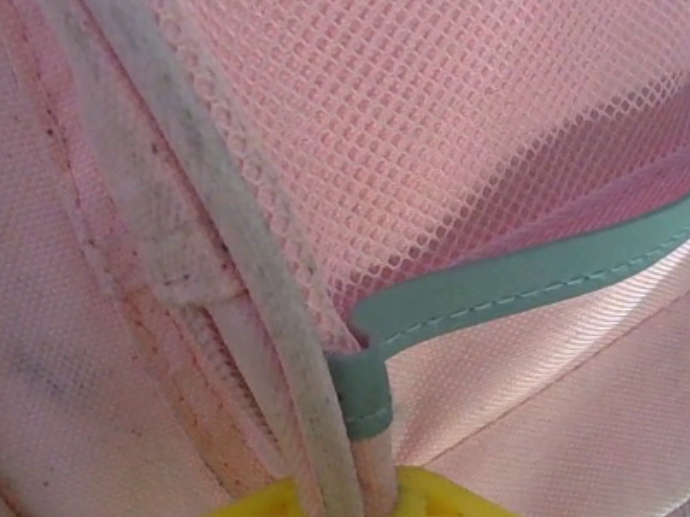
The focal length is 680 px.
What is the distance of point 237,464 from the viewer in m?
0.10

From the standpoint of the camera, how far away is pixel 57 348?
92 millimetres

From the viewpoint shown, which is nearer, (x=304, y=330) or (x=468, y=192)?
(x=304, y=330)

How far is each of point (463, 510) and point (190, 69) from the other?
0.06 meters

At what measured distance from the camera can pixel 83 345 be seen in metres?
0.09

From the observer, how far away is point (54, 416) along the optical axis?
0.10m

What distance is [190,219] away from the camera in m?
0.07

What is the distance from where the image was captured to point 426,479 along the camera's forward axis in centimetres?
8.7

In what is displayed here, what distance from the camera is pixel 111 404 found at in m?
0.10

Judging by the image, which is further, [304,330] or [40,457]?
[40,457]

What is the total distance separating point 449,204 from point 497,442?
0.04 metres

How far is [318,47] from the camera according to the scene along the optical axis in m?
0.08

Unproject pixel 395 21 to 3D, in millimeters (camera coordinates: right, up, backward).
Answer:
(6, 30, -86)

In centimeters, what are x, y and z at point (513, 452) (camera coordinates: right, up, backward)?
(2.9, -3.3, -11.6)

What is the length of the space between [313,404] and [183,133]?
0.03 meters

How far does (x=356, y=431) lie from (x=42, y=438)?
0.164ft

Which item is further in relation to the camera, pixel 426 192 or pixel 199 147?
pixel 426 192

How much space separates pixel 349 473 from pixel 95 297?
0.04 m

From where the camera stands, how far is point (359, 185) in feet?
0.28

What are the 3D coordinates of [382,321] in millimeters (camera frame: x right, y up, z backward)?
(4, -7, -80)

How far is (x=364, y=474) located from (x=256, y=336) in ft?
0.07
